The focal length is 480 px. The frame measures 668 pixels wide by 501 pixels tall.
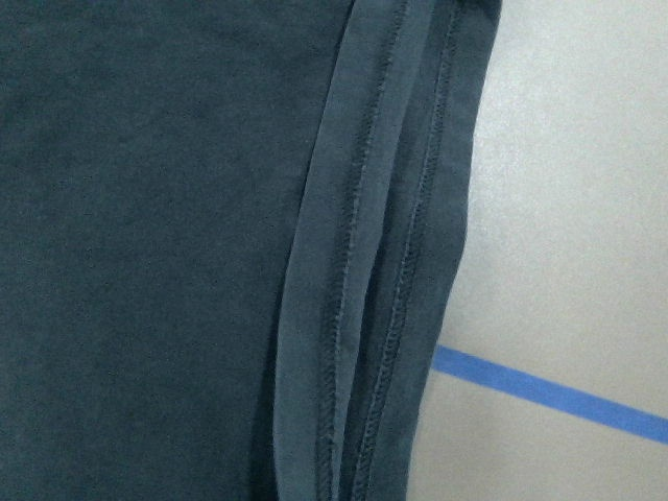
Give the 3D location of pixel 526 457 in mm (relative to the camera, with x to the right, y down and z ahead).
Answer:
(73, 80, 185)

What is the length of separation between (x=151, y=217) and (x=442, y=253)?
110 millimetres

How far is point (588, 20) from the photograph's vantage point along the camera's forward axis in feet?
0.77

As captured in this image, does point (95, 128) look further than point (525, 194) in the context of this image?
No

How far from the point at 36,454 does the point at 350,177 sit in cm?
14.3

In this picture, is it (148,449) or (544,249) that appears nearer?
(148,449)

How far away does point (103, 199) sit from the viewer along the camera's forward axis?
178 mm

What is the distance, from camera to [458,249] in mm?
188

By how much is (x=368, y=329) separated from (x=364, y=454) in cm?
4.4

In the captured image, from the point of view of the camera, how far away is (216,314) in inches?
6.73

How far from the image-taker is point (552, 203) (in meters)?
0.21

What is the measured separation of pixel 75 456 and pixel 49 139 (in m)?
0.11

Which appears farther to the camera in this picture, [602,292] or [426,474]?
[602,292]

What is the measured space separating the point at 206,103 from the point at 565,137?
0.16 m

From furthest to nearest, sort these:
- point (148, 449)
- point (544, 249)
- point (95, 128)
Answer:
point (544, 249) > point (95, 128) > point (148, 449)

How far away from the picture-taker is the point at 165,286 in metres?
0.17

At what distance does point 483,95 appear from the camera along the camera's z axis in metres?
0.22

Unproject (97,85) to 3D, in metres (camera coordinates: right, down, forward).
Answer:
(-0.093, -0.064, 0.188)

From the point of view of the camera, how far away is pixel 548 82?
22.3 centimetres

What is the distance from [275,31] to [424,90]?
0.221 feet

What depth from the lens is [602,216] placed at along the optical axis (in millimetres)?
212

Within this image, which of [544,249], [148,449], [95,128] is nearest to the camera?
[148,449]

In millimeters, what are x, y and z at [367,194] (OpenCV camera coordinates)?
(13, -21, 186)
